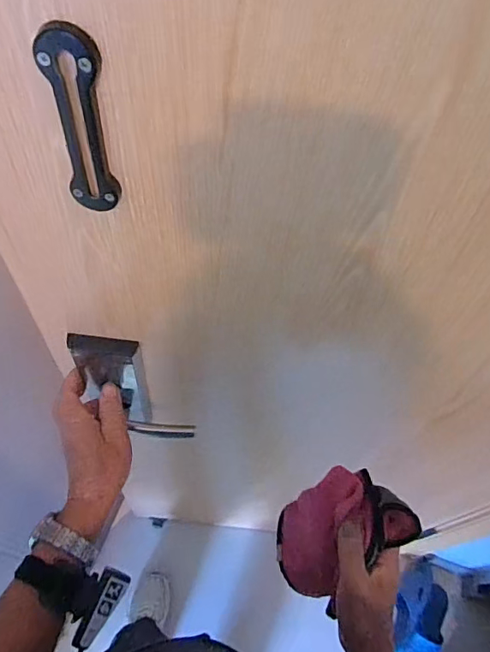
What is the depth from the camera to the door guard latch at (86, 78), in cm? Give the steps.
Opposite edges: (57, 20), (110, 211)
Actual span across the view: about 12.3 cm
Span in the image = sqrt((110 - 57)^2 + (211 - 20)^2) = 198 px
Focal length: about 480 px
Distance from the camera = focal length * actual span / span in the image = 480 * 12.3 / 198 = 29.8 cm
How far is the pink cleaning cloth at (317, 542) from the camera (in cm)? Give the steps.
Opposite edges: (289, 586), (389, 489)
Actual span across the view: about 15.6 cm
Span in the image = sqrt((389 - 289)^2 + (586 - 489)^2) = 139 px
Distance from the camera = focal length * actual span / span in the image = 480 * 15.6 / 139 = 53.9 cm
